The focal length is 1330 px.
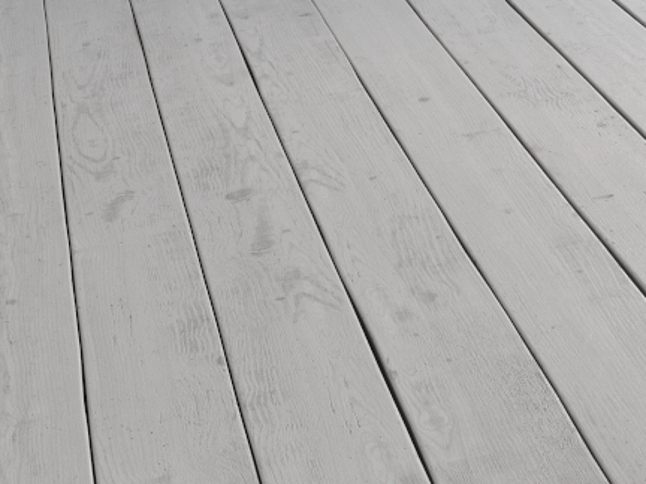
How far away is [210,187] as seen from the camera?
6.48ft

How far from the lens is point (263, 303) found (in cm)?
170

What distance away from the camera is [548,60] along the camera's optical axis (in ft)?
7.42

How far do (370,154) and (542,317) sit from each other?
494mm

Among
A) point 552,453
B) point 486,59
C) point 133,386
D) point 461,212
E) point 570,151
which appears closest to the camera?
point 552,453

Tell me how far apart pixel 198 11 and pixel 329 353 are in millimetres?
1175

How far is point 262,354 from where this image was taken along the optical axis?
1.61 meters

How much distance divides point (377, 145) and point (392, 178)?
4.3 inches

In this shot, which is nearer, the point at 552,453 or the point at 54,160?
the point at 552,453

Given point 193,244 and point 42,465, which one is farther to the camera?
point 193,244

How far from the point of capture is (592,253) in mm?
1738

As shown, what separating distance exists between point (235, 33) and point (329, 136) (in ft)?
1.60

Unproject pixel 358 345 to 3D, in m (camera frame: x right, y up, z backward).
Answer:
(0.04, -0.13, -1.61)

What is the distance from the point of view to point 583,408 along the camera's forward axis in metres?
1.48

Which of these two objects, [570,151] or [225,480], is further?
[570,151]

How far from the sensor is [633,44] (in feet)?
7.51

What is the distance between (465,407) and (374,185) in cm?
53

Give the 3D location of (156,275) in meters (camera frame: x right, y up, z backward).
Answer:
(-0.22, -0.04, -1.78)

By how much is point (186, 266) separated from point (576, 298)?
52 centimetres

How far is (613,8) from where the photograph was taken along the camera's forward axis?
7.97 feet

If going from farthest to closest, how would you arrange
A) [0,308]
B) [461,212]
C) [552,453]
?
1. [461,212]
2. [0,308]
3. [552,453]

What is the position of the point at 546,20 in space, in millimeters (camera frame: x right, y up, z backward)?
(407, 405, -2413)

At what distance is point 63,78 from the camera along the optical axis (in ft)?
7.76
